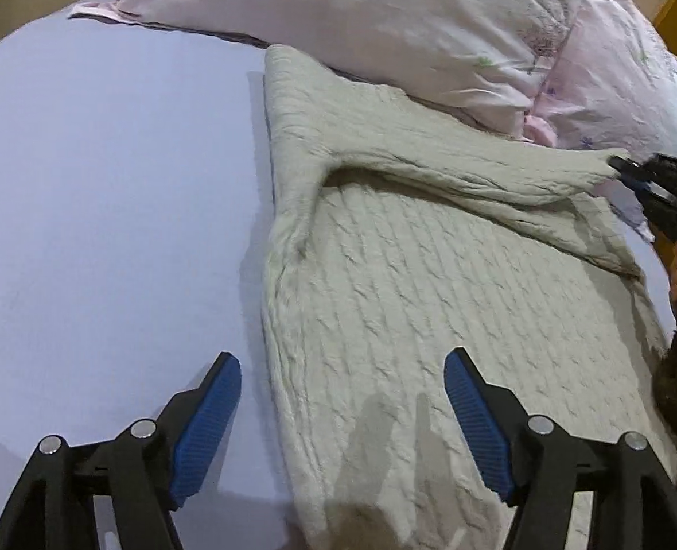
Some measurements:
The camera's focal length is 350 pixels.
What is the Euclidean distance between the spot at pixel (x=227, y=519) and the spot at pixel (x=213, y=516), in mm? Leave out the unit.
5

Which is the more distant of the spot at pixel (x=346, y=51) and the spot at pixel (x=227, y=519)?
spot at pixel (x=346, y=51)

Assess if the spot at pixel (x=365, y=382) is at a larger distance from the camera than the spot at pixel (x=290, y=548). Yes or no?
Yes

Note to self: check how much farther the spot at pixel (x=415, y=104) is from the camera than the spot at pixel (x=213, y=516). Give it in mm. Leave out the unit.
244

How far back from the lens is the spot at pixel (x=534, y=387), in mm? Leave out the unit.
177

